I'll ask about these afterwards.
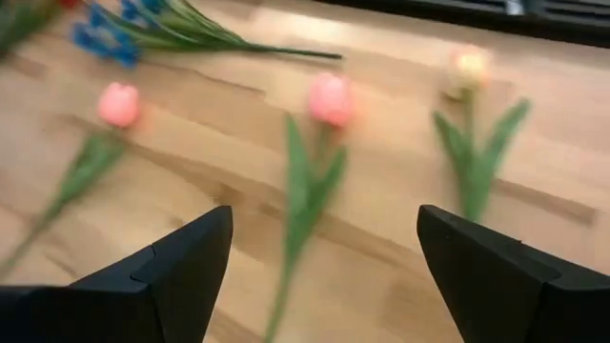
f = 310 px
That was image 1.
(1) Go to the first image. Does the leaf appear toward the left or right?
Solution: right
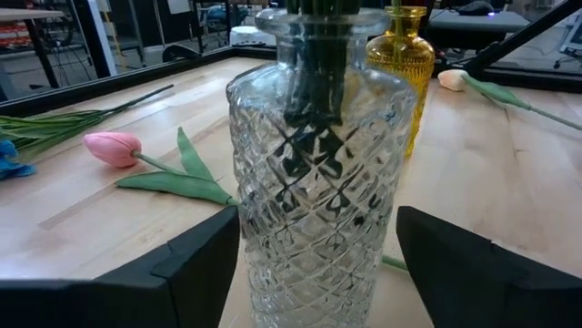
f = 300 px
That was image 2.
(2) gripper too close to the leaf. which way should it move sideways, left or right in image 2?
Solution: right
